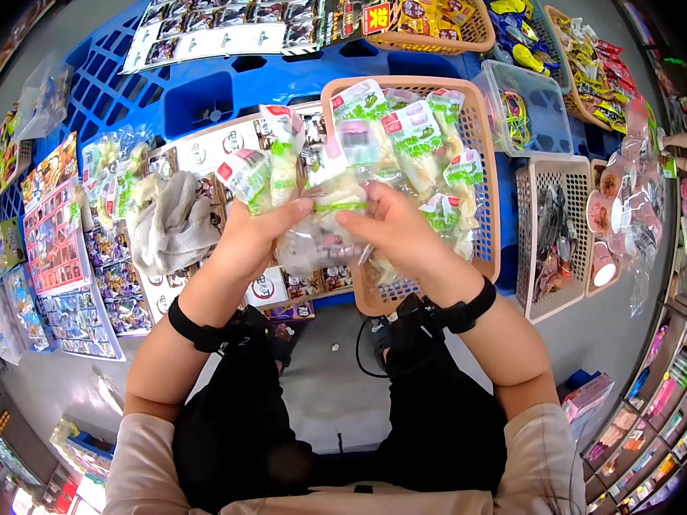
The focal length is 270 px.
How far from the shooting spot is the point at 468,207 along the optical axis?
0.367 m

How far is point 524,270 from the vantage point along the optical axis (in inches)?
17.88

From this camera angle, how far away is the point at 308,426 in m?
0.668

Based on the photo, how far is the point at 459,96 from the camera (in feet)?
1.103

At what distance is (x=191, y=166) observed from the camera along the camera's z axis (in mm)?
369

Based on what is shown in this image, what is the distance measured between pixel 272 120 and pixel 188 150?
0.944 feet

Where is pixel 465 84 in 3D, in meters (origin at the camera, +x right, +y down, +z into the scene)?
(0.189, -0.268, 0.310)

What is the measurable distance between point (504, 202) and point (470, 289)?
328mm

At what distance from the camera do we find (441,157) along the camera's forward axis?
1.205 ft

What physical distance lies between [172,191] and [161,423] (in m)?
0.318

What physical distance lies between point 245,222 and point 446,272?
188 millimetres

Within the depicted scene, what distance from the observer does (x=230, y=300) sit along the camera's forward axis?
0.246 metres

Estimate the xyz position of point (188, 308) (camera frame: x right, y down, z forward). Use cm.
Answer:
(-15.2, 4.9, 22.5)

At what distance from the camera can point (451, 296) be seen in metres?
0.244

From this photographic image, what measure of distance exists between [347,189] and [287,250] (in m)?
0.207

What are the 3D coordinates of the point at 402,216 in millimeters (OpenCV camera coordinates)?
(55, -38, 238)

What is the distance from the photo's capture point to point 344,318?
62.5cm

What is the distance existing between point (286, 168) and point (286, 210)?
0.038 metres

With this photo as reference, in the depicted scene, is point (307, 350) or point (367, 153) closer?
point (367, 153)

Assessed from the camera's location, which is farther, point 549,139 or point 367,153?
point 549,139
